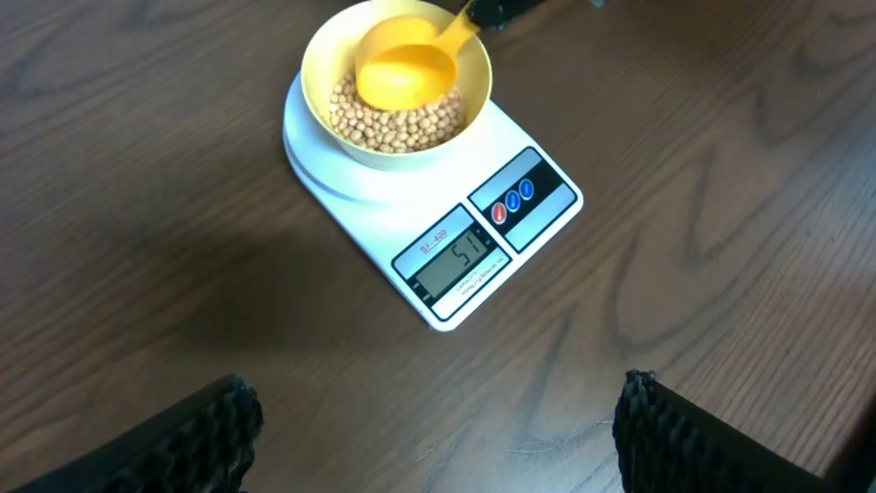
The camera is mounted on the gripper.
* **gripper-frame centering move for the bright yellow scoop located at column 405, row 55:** 0.9 inches left, 2.3 inches up
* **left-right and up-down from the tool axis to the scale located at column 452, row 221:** 0.3 inches right, 2.0 inches down
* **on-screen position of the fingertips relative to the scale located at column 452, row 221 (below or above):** below
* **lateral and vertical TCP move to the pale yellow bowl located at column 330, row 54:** 3.0 inches left, 2.3 inches up
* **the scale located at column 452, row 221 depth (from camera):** 12.5 inches
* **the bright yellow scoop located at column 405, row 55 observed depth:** 10.8 inches
